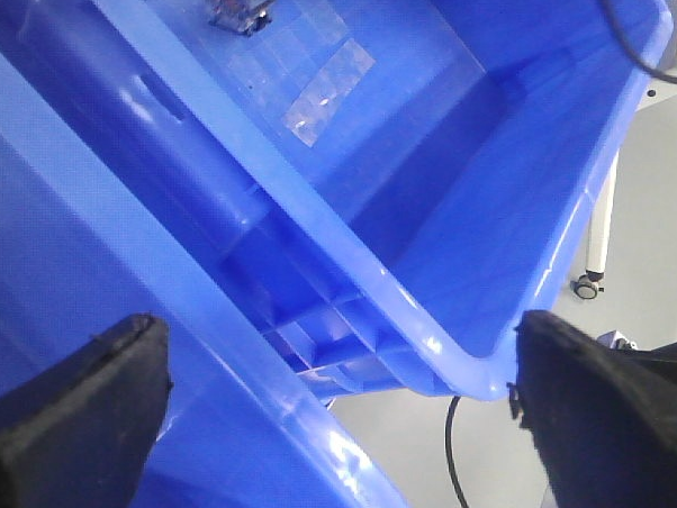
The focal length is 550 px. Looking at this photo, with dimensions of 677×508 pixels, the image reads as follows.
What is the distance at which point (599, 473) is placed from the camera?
0.088 m

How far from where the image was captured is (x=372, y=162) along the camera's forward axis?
1.445 feet

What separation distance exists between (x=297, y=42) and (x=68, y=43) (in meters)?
0.274

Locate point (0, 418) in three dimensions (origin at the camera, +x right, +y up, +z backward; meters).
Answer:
(-0.044, -0.021, -0.074)

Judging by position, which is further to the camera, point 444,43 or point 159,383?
point 444,43

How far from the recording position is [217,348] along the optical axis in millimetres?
158

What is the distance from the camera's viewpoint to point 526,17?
516 mm

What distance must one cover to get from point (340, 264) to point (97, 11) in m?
0.114

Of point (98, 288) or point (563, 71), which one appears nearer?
point (98, 288)

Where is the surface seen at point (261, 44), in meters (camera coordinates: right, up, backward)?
(-0.058, 0.158, -0.410)

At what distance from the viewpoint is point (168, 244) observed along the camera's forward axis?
15.8 centimetres

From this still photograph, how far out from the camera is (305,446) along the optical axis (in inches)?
6.48

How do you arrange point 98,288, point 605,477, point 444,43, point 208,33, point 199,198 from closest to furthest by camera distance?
1. point 605,477
2. point 98,288
3. point 199,198
4. point 208,33
5. point 444,43

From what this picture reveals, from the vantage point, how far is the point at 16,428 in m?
0.071

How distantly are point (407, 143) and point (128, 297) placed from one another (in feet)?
1.135

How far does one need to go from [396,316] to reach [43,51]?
0.154 m

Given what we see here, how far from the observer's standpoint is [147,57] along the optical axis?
0.174m

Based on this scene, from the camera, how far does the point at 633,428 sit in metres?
0.078

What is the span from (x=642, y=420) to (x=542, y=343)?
1.18 inches

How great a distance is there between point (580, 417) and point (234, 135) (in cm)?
13.1

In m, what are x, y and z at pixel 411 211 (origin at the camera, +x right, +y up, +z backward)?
(0.058, 0.034, -0.443)

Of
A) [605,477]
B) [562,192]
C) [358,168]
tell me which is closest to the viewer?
[605,477]
